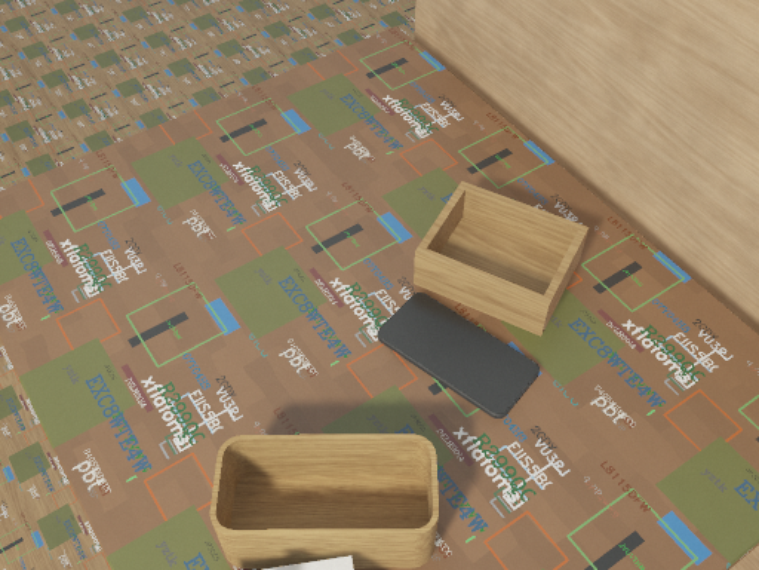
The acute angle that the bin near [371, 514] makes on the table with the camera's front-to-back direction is 90 degrees.
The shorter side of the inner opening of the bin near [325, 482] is 7.8 centimeters.
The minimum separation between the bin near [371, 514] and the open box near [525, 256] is 19.6 centimeters.
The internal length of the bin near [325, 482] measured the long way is 17.4 centimeters.
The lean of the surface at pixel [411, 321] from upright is 90 degrees.
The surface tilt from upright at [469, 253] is 90 degrees.
